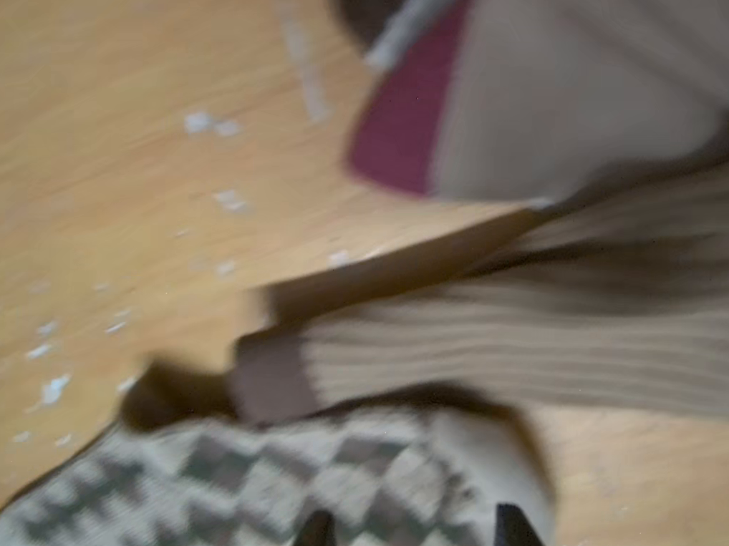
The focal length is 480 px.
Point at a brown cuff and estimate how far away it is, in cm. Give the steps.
Location: (268, 379)
Edge pixels: (258, 332), (284, 421)
Apparent span = √((284 - 258)² + (421 - 332)²) = 93 px
Actual span ≈ 3.1 cm
Distance from the camera = focal length × actual span / apparent span = 480 × 3.1 / 93 = 16.0 cm
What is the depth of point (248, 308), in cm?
17.7
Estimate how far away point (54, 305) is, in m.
0.20
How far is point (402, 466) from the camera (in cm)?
17.5
